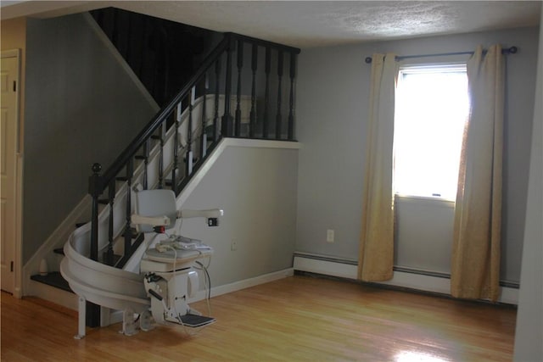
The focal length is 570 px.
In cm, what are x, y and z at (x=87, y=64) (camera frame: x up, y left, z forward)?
(107, 168, 519)

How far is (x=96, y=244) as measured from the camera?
4.05 metres

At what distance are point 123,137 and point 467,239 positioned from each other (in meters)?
3.33

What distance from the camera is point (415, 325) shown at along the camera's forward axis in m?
4.28

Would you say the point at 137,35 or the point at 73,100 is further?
the point at 137,35

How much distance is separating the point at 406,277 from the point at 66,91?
3491mm

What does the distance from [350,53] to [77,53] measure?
2.56m

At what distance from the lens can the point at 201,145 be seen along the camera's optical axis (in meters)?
4.87

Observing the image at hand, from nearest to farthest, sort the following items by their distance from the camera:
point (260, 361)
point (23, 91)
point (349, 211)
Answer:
point (260, 361) → point (23, 91) → point (349, 211)

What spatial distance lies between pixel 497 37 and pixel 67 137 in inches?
149

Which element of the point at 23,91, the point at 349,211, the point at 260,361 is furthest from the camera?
the point at 349,211

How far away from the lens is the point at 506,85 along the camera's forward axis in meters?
4.71

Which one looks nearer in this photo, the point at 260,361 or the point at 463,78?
the point at 260,361

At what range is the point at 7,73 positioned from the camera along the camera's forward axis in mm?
4812

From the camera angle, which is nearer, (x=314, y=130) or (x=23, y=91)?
(x=23, y=91)

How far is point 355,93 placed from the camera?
5.55 metres

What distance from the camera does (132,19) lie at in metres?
5.92

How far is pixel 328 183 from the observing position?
574 centimetres

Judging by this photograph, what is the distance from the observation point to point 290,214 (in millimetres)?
5887

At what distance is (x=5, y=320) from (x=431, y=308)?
10.9 ft

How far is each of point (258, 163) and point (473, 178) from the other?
1935mm

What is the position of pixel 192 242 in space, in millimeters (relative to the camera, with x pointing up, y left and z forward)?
(-426, 553, 3961)

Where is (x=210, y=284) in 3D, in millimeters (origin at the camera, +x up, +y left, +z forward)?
(-894, 524, 4910)
